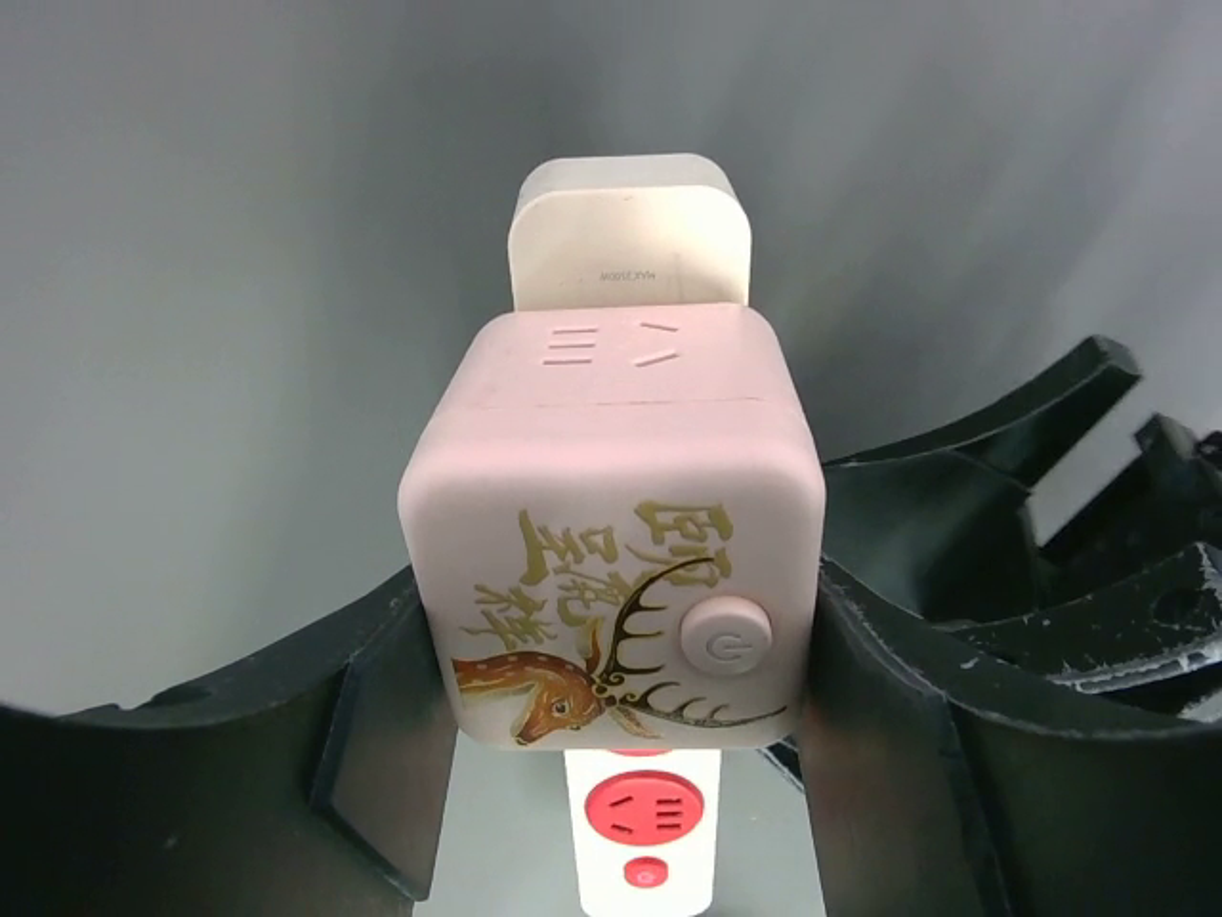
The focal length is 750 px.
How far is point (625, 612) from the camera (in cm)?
10.7
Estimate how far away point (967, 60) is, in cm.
22.7
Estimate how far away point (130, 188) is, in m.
0.20
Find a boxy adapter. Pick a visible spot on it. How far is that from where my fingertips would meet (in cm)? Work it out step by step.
Where the fingertips would meet: pixel (625, 556), depth ≈ 14.9 cm
Boxy adapter: pixel (613, 486), depth ≈ 9.8 cm
Ahead = object depth − fingertip depth = 9.8 − 14.9 = -5.1 cm
Right of the fingertips ≈ -0.2 cm
Down from the fingertips ≈ -1.6 cm
Total distance = √(ahead² + right² + down²) = √((-5.1)² + (-0.2)² + (-1.6)²) = 5.3 cm
